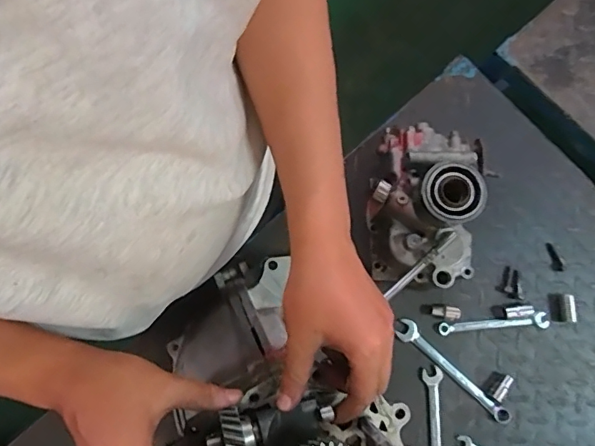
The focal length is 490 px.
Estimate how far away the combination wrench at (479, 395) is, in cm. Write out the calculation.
Edge pixels: (396, 321), (505, 423)
Real span across the line of sight ~ 21.6 cm
Span in the image = sqrt((505 - 396)**2 + (423 - 321)**2) = 149 px
Depth = focal length * real span / span in the image = 490 * 21.6 / 149 = 71.0 cm
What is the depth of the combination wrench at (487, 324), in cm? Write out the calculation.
Edge pixels: (437, 328), (547, 319)
Real span across the line of sight ~ 15.9 cm
Span in the image = sqrt((547 - 437)**2 + (328 - 319)**2) = 110 px
Depth = focal length * real span / span in the image = 490 * 15.9 / 110 = 70.8 cm
